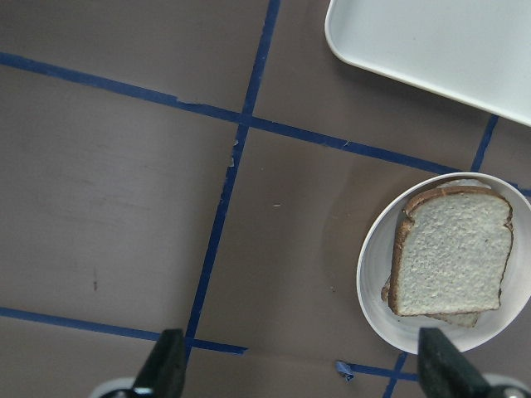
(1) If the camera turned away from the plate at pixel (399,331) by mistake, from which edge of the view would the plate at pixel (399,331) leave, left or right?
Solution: right
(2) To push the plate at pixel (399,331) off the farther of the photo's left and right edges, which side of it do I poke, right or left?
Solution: right
